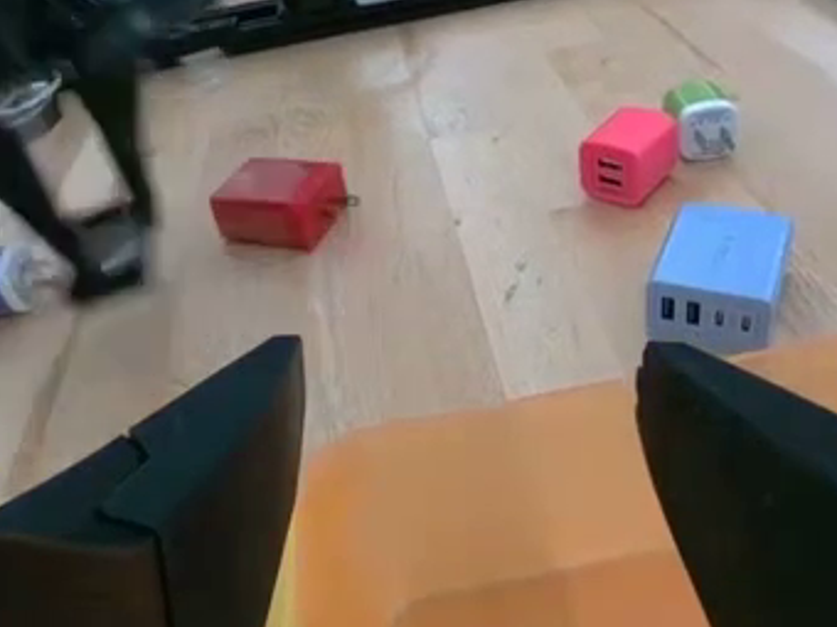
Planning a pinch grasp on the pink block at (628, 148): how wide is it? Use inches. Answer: Approximately 1.9 inches
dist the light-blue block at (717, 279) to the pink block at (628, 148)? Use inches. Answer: Approximately 3.7 inches
